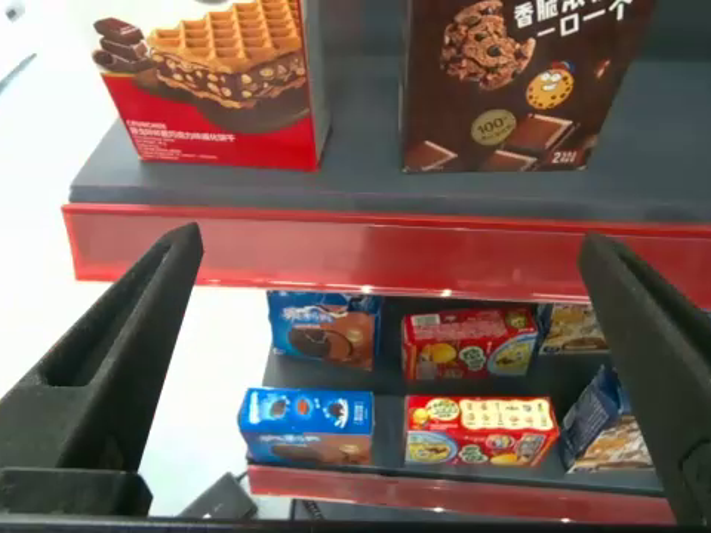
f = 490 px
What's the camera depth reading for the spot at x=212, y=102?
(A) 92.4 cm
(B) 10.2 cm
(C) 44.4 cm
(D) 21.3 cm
(D) 21.3 cm
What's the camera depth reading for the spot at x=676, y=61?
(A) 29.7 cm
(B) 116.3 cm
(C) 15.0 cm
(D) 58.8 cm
(A) 29.7 cm
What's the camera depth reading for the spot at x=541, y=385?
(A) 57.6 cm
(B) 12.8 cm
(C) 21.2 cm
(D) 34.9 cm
(A) 57.6 cm
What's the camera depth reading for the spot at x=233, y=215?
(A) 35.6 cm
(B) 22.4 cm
(B) 22.4 cm
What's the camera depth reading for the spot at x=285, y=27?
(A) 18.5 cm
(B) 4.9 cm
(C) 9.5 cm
(A) 18.5 cm
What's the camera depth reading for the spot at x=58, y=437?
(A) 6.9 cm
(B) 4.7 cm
(A) 6.9 cm
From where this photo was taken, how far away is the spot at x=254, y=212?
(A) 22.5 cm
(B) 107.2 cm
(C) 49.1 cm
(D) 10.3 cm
(A) 22.5 cm
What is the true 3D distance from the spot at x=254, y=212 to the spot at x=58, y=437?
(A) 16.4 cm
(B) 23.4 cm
(A) 16.4 cm
